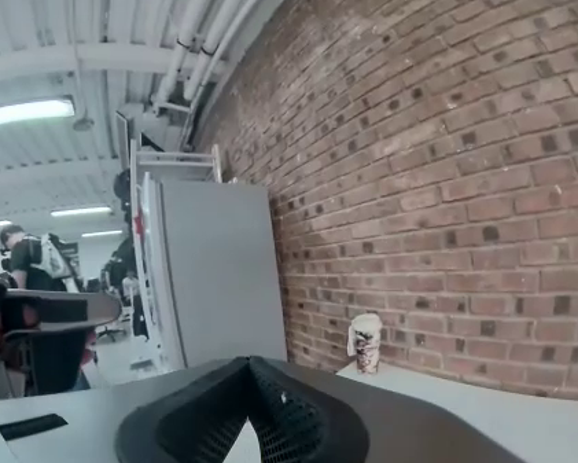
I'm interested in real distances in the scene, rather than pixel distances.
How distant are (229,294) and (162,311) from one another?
0.268 metres

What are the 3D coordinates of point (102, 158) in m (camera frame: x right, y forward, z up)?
(-2.545, 2.166, 1.128)

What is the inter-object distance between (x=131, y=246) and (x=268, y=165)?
36.07 inches

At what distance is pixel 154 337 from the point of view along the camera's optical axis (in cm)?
91.7

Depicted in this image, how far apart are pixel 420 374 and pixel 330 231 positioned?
0.571 meters

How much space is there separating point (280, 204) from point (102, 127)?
7.787 ft

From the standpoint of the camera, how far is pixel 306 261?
90.0 centimetres

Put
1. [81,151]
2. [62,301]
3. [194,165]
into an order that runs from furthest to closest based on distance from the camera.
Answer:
[81,151] > [194,165] > [62,301]

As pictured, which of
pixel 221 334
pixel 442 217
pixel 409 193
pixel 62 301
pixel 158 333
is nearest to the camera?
pixel 62 301

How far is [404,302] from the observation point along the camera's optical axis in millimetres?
586

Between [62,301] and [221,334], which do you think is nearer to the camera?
[62,301]

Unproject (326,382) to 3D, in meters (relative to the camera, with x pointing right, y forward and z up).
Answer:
(0.018, 0.077, -0.064)

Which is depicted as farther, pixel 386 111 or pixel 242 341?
pixel 242 341

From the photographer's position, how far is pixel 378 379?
0.527 meters

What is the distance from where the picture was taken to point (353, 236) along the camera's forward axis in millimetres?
725

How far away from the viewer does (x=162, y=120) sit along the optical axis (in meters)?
1.619

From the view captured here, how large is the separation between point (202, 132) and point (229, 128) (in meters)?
0.685

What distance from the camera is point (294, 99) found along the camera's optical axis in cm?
89.4

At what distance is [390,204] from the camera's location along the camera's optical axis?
62.1cm

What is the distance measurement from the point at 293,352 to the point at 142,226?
38.30 inches

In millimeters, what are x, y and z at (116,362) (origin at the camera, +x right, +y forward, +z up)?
(-2136, 1731, -1624)

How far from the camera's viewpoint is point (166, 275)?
24.62 inches

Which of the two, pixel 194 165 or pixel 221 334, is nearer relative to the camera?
pixel 221 334
